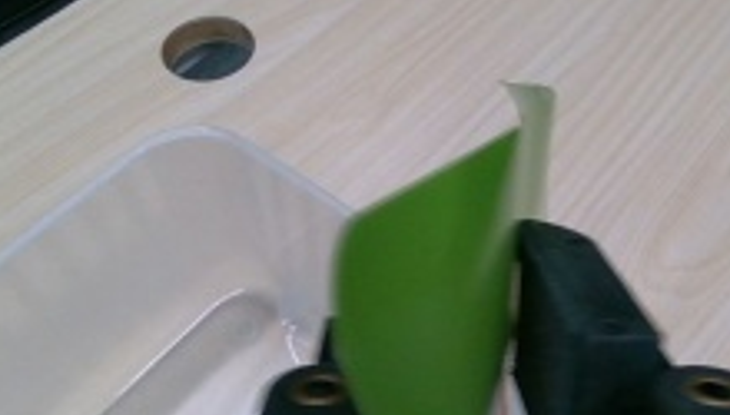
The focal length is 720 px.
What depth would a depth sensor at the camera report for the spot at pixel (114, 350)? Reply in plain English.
I'd say 283 mm.
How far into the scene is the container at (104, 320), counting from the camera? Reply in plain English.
The camera is 270 mm from the container at (104, 320).
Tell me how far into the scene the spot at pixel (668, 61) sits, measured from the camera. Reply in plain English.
The camera is 390 mm from the spot at pixel (668, 61).
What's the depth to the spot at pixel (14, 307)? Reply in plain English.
Looks like 234 mm.
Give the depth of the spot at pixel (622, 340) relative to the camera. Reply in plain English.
Roughly 76 mm.
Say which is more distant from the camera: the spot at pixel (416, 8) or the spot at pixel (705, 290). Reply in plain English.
I think the spot at pixel (416, 8).
